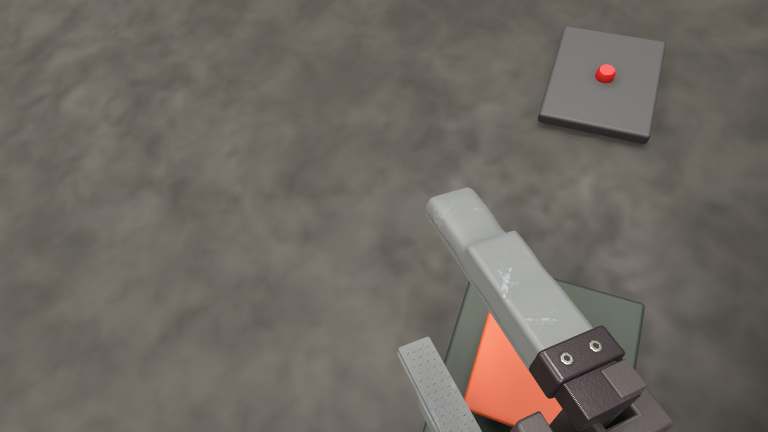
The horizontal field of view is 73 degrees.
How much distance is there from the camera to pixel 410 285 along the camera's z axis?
39.2 cm

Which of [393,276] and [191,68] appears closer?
[393,276]

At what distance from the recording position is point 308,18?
0.542m

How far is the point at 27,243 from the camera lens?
44.7 cm

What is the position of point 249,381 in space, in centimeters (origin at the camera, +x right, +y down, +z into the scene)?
(-9.6, 11.9, 37.1)

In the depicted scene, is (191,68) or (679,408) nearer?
(679,408)

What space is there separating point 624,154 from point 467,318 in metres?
0.195

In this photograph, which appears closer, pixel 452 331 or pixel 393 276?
pixel 452 331

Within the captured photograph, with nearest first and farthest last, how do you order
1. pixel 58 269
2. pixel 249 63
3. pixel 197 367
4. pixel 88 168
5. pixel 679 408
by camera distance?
pixel 679 408
pixel 197 367
pixel 58 269
pixel 88 168
pixel 249 63

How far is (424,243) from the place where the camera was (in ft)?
1.335

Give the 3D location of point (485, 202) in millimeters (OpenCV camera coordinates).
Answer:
(82, -11, 418)

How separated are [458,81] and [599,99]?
0.124m

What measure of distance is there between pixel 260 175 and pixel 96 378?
7.91 inches

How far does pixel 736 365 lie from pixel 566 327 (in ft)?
0.850

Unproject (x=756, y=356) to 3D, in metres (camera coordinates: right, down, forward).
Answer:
(0.247, 0.093, 0.342)

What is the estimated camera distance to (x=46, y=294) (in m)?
0.422

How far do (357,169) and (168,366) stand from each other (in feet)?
0.701

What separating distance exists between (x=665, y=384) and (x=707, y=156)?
19.1 centimetres

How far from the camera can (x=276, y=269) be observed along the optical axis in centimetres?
41.0

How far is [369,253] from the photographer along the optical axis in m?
0.408

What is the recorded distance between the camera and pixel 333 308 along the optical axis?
39.0 centimetres

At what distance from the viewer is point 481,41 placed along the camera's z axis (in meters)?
0.501

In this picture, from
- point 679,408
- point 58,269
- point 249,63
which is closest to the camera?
point 679,408
